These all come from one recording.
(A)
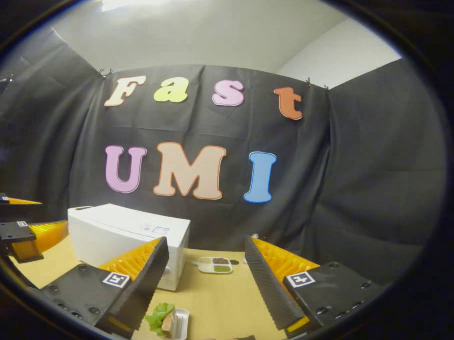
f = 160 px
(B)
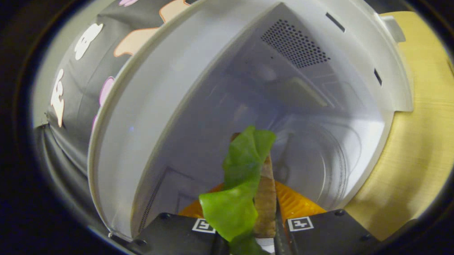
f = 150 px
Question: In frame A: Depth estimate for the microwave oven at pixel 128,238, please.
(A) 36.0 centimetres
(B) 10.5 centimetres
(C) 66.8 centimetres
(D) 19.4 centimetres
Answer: (A)

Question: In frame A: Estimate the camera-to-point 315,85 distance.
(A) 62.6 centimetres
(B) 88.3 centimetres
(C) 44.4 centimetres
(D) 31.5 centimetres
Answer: (B)

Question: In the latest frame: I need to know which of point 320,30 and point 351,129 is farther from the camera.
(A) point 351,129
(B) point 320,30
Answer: (A)

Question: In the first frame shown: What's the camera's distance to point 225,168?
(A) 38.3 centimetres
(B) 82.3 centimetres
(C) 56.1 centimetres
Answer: (B)

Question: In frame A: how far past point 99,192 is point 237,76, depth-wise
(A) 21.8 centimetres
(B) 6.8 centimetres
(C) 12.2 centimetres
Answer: (C)

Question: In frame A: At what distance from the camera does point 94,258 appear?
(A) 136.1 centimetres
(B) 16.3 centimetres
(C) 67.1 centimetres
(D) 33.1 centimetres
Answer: (D)

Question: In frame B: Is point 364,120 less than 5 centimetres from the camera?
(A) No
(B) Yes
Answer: (A)

